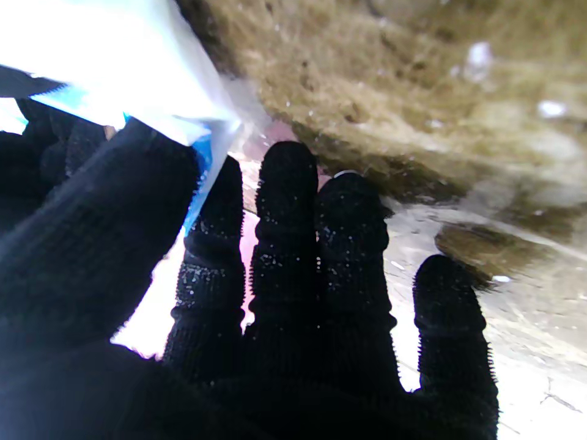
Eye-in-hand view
the spot at (57, 366) further than 70 millimeters from cam
No
Which has more distance from the camera: the spot at (201, 355) or the spot at (342, 69)? Use a full sentence.
Between the spot at (342, 69) and the spot at (201, 355), the greater distance from the camera belongs to the spot at (201, 355).
Does the spot at (506, 284) or the spot at (366, 79) sit farther from the camera? Use a full sentence.
As for the spot at (506, 284) and the spot at (366, 79), the farther away is the spot at (506, 284).
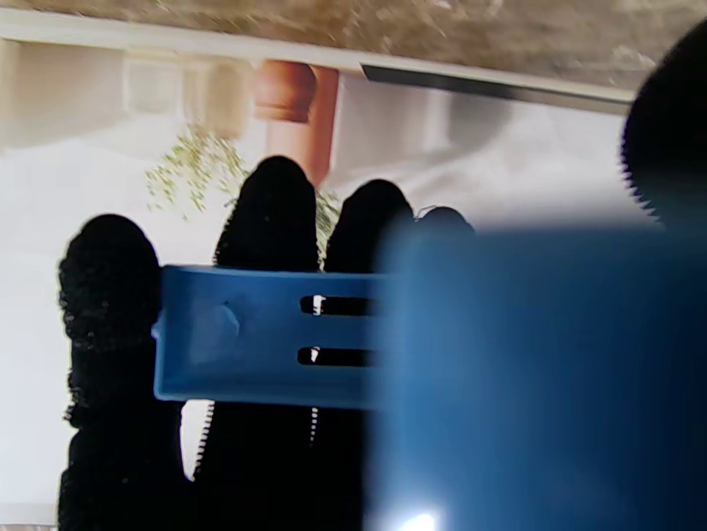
the spot at (82, 152) further than 200 millimeters from cam
Yes
Which has more distance from the camera: the spot at (409, 78) or the spot at (512, 43)? Use a full sentence.
Between the spot at (512, 43) and the spot at (409, 78), the greater distance from the camera belongs to the spot at (409, 78).
Does the spot at (74, 25) or the spot at (618, 106) sit farther from the camera? Use a full sentence.
As for the spot at (74, 25) and the spot at (618, 106), the farther away is the spot at (618, 106).
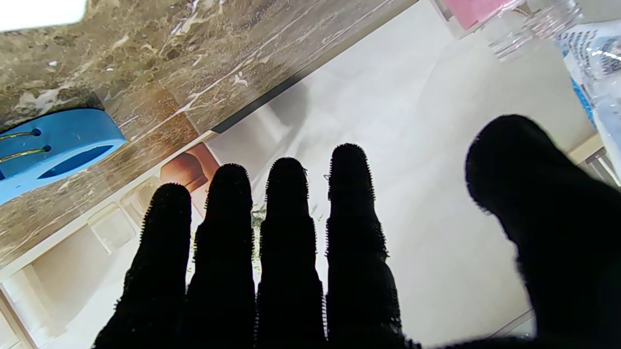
the spot at (153, 41) further than 100 millimeters from cam
Yes
Does the spot at (178, 95) or the spot at (376, 37) sit farther from the camera? Use a full sentence.
As for the spot at (178, 95) and the spot at (376, 37), the farther away is the spot at (376, 37).
